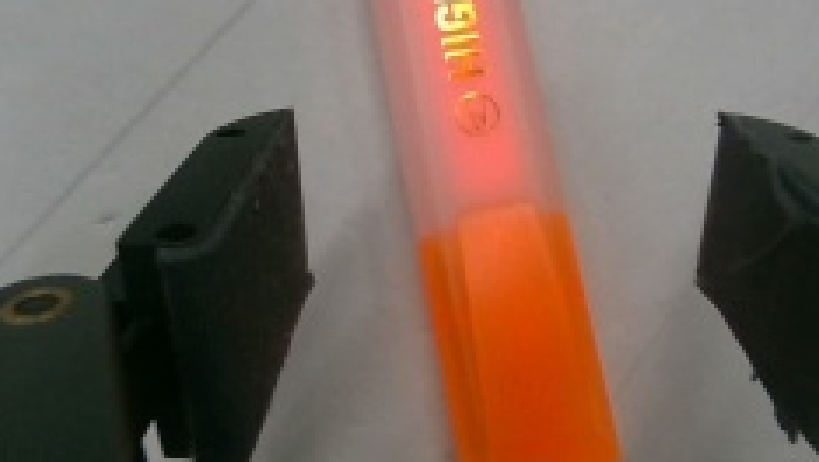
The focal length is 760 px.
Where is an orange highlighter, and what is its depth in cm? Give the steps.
Location: (498, 260)
Edges: (399, 164), (543, 135)
Apparent span = √((543 − 399)² + (164 − 135)²) = 147 px
True span ≈ 2.3 cm
Distance from the camera = focal length × true span / apparent span = 760 × 2.3 / 147 = 11.9 cm
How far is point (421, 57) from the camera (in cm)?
11.8
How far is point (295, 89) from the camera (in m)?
0.130
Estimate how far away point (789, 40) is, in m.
0.139
